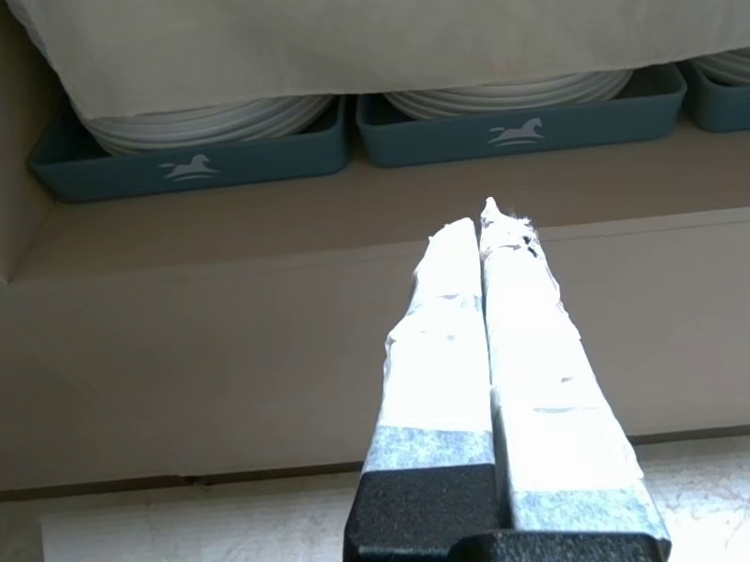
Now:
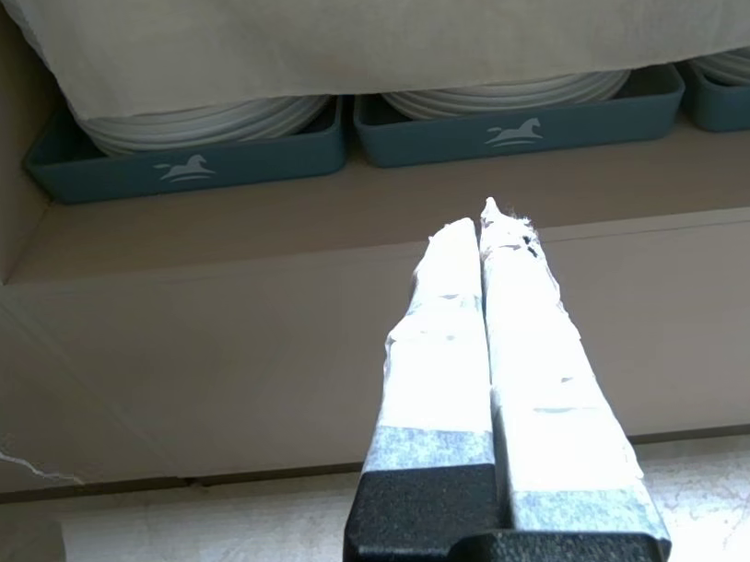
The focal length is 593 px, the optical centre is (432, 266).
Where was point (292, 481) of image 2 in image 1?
[294, 480]
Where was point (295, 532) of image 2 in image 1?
[296, 531]
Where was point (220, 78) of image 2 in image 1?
[224, 78]
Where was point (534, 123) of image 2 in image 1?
[536, 123]
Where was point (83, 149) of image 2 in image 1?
[87, 149]
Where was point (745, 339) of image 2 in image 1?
[747, 339]
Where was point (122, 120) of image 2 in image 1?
[125, 119]
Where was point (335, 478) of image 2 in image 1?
[337, 477]
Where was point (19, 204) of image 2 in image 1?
[23, 203]
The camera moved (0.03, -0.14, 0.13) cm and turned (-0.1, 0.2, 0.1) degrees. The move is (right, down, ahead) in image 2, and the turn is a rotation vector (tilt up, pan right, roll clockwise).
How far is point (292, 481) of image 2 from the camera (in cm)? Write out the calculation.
In image 1: (294, 480)
Lens distortion: small
Corrected for the turn = (294, 480) rotated by (0.1, -0.2, -0.1) degrees = (292, 479)
Parallax in y = 479 - 481 = -2 px, too small to triangulate
Estimated depth ≈ 70.5 cm
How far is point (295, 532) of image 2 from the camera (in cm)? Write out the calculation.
In image 1: (296, 531)
Lens distortion: small
Corrected for the turn = (296, 531) rotated by (0.1, -0.2, -0.1) degrees = (294, 530)
Parallax in y = 530 - 532 = -2 px, too small to triangulate
Estimated depth ≈ 67.2 cm
